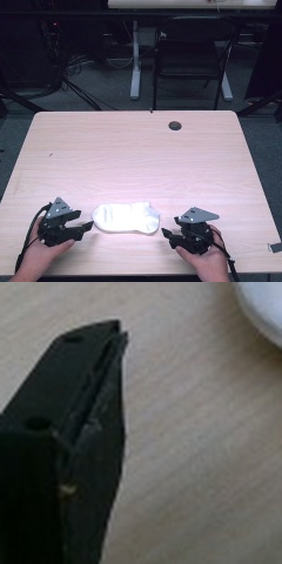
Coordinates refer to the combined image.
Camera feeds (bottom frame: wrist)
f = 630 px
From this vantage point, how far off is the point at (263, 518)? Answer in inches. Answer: 4.9 in
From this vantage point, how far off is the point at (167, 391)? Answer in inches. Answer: 5.3 in
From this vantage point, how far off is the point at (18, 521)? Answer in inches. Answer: 3.0 in
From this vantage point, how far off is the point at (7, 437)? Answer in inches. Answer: 2.9 in
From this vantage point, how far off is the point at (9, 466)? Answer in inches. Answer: 2.9 in
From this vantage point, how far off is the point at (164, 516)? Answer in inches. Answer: 4.9 in
